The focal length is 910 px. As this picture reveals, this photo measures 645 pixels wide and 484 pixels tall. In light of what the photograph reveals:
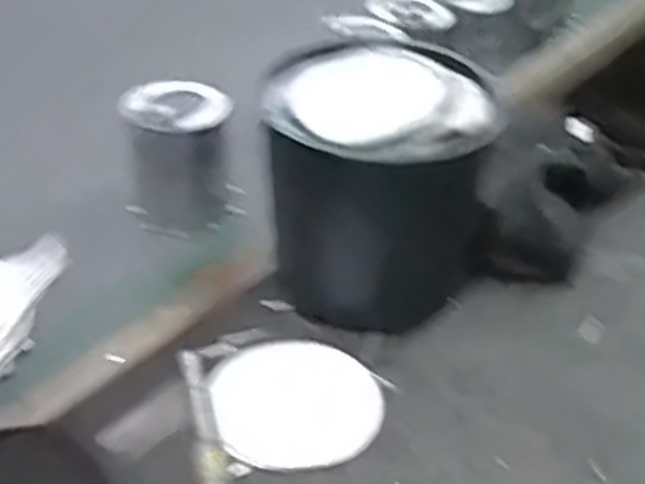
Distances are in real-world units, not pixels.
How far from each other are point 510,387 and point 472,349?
4.5cm

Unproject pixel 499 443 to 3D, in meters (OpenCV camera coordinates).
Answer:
(0.126, 0.144, 0.639)

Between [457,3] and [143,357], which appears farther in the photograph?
[457,3]

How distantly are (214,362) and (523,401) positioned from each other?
23.7 cm

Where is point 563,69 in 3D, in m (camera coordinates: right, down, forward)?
(0.299, -0.213, 1.109)

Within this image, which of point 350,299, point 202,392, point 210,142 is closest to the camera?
point 202,392

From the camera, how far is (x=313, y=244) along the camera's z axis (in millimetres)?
723

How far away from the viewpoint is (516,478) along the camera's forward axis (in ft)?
2.02

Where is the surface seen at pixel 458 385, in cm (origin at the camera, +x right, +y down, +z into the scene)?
(10.3, 10.9, 68.1)

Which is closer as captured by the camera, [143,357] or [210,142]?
[143,357]

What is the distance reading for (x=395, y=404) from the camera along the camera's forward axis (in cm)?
66.2

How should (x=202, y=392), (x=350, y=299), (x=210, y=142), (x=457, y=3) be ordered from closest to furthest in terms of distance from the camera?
(x=202, y=392) < (x=350, y=299) < (x=210, y=142) < (x=457, y=3)

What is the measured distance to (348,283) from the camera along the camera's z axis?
2.403 feet

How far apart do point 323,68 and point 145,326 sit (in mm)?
251

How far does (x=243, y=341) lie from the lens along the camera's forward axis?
731 millimetres

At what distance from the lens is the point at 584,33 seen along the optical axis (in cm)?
120.0

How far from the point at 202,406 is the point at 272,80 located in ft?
0.83

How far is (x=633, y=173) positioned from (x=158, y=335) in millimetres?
501

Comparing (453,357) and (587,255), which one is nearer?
(453,357)

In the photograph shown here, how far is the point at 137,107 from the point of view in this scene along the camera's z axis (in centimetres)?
79.8

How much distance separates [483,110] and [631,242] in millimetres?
252

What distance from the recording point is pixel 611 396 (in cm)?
67.5

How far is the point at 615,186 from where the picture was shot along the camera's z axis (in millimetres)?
884
